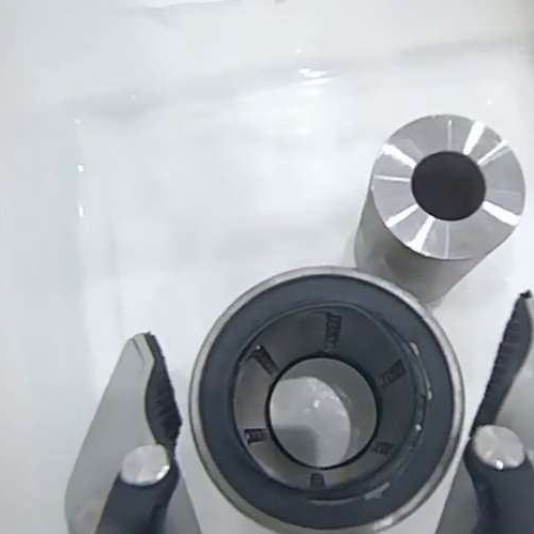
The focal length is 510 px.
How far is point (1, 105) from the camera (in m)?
0.17
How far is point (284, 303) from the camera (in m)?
0.10
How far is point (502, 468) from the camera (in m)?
0.08
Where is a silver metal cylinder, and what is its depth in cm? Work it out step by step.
Position in the image: (444, 216)
Endpoints: (372, 171), (505, 238)
Size in pixels = √((505 - 372)² + (238 - 171)²) = 149 px
True size ≈ 3.6 cm
Distance = focal length × true size / size in pixels = 510 × 3.6 / 149 = 12.3 cm
